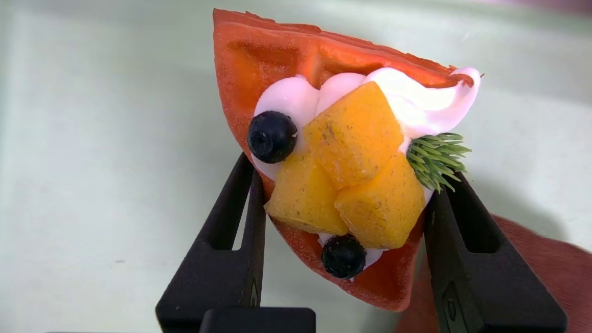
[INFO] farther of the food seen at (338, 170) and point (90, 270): point (90, 270)
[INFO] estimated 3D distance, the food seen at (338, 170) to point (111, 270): 19 cm
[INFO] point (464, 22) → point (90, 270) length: 27 cm
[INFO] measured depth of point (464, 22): 18 cm
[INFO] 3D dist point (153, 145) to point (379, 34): 15 cm
